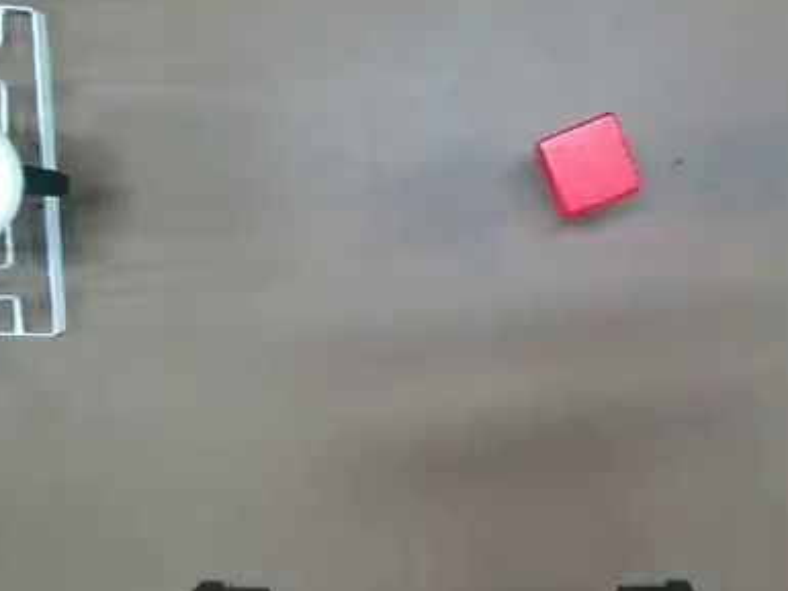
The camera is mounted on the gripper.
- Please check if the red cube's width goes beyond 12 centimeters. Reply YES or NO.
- NO.
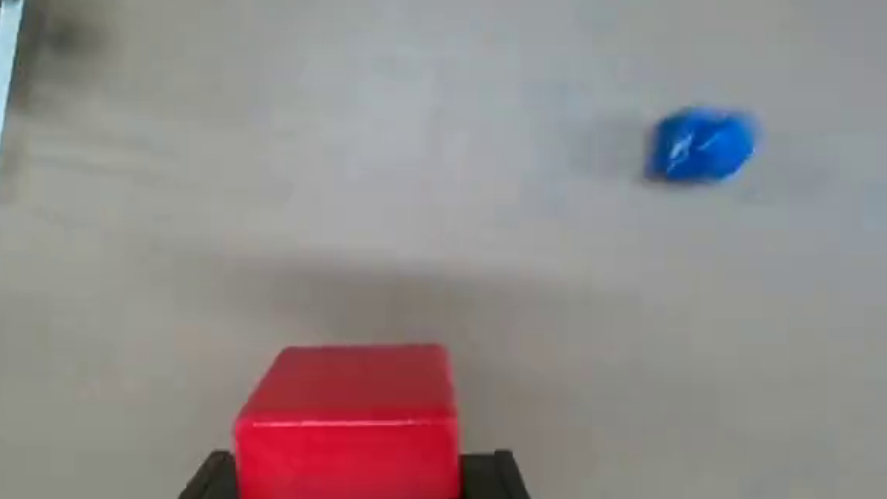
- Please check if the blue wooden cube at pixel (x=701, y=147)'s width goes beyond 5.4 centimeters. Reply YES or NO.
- NO.
